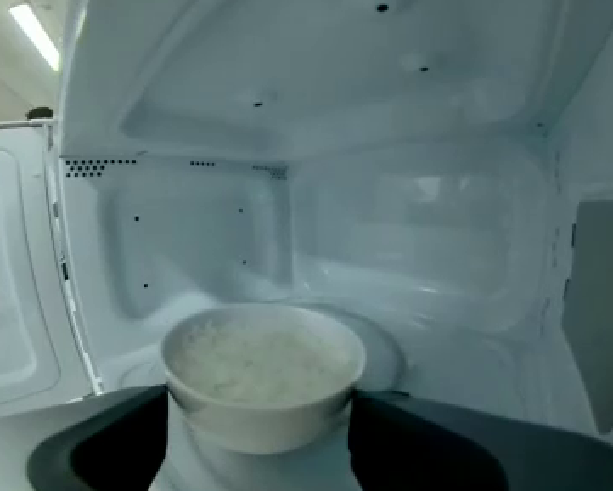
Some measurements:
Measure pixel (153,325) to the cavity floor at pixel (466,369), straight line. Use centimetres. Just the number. 26.0
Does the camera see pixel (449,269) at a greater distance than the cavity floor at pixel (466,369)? yes
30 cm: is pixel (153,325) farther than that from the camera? no
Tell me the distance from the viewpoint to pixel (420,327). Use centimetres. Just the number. 23.2
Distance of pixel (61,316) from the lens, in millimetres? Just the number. 139
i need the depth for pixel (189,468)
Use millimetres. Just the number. 86
